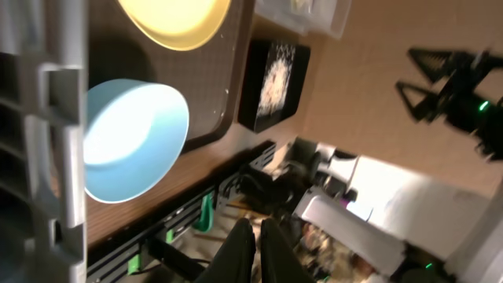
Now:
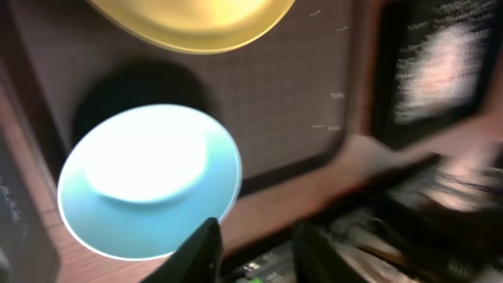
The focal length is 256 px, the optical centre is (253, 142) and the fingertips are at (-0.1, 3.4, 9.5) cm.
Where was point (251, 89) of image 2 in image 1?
[182, 79]
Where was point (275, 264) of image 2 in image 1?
[183, 217]
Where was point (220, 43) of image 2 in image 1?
[173, 44]
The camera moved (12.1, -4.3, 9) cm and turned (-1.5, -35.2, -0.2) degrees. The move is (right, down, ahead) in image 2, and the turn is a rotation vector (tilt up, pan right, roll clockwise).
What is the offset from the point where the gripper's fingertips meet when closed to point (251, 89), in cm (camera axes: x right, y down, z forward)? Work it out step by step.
Match in image 1: (182, 79)
Lens distortion: small
With the camera's turn undone = (182, 79) rotated by (1.5, 35.2, 0.2) degrees = (345, 70)
Parallax in x = 345 - 251 = 94 px
Pixels from centre = 345 - 253 = 92 px
Depth = (focal length * move right - pixels from centre * move ahead) / parallax = (256 * 12.1 - 92 * 9) / 94 = (3097.6 - 828) / 94 = 2269.6 / 94 = 24.1 cm
Right of the camera = (x - centre x) * depth / focal length = (251 - 253) * 24.1 / 256 = -0.2 cm
Down from the camera = (y - centre y) * depth / focal length = (89 - 142) * 24.1 / 256 = -5.0 cm
Offset = (right, down, depth) - fingertips = (-0.2, -5.0, 24.1) - (-0.1, 3.4, 9.5) = (-0.1, -8.4, 14.6) cm
Between the fingers? no
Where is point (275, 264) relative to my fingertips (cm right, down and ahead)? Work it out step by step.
Match in image 1: (183, 217)
Lens distortion: small
With the camera's turn undone = (183, 217) rotated by (1.5, 35.2, 0.2) degrees = (345, 211)
Parallax in x = 345 - 275 = 70 px
Pixels from centre = 345 - 253 = 92 px
Depth = (focal length * move right - pixels from centre * move ahead) / parallax = (256 * 12.1 - 92 * 9) / 70 = (3097.6 - 828) / 70 = 2269.6 / 70 = 32.4 cm
Right of the camera ~ 2.8 cm
Down from the camera ~ 15.6 cm
Offset = (right, down, depth) - fingertips = (2.8, 15.6, 32.4) - (-0.1, 3.4, 9.5) = (2.9, 12.2, 22.9) cm
Between the fingers? no
